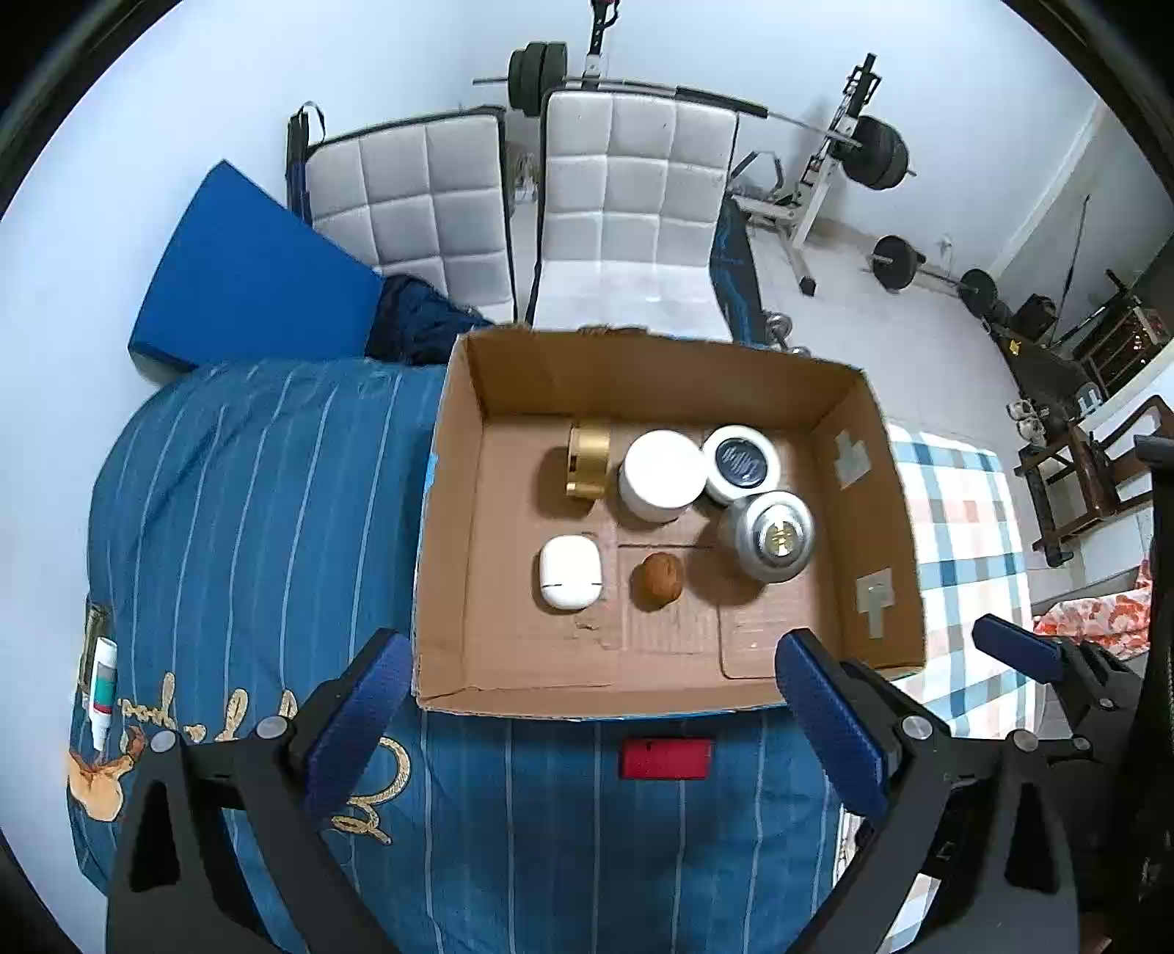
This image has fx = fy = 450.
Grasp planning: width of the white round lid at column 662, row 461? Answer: Around 6.7 cm, I'd say.
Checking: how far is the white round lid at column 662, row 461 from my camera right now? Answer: The white round lid at column 662, row 461 sits about 36.2 cm away.
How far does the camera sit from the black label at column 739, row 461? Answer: The camera is 37.8 cm from the black label at column 739, row 461.
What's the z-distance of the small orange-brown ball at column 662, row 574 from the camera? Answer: It's about 34.0 cm away.
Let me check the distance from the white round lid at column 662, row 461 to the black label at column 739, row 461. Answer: About 7.4 cm apart.
